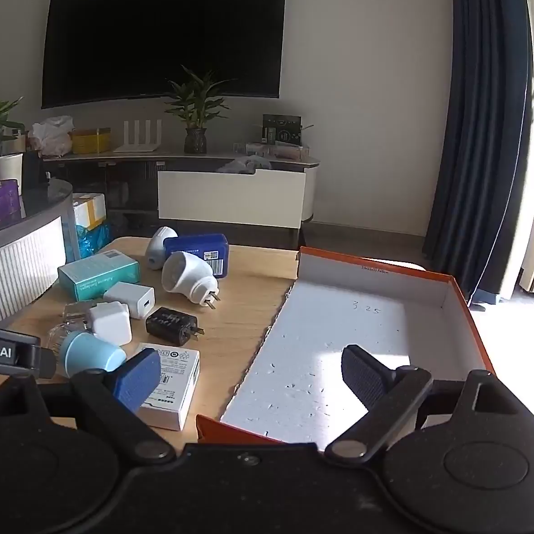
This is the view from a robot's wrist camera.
How wide must the gripper open to fit around the white plug adapter near (189, 275) (centimetres)? Reply in plain English.
Answer:
Looks like 5.1 cm.
Is the white carton near (163, 409) nearer to the camera than the white plug adapter near (189, 275), or the other way round? Reply in plain English.
Answer:
the white carton
How much distance separates the camera from the orange-rimmed box near (407, 316) (centimetres)? Reply in plain English.
Answer:
I'd say 40.8 cm.
